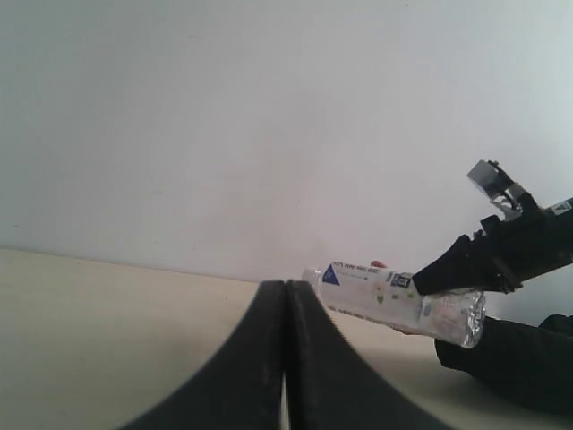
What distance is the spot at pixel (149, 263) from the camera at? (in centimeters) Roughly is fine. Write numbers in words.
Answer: seventy-one centimetres
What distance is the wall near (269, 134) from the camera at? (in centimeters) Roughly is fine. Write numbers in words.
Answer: seventy-one centimetres
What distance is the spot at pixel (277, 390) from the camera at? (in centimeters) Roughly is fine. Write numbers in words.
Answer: seven centimetres
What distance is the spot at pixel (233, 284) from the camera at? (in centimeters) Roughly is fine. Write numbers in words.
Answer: seventy-five centimetres
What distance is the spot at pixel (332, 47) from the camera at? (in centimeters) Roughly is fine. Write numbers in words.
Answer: seventy-one centimetres
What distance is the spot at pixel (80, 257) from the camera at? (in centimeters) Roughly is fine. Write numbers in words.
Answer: sixty-six centimetres
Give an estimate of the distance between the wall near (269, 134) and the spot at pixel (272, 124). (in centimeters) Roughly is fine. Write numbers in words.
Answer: two centimetres
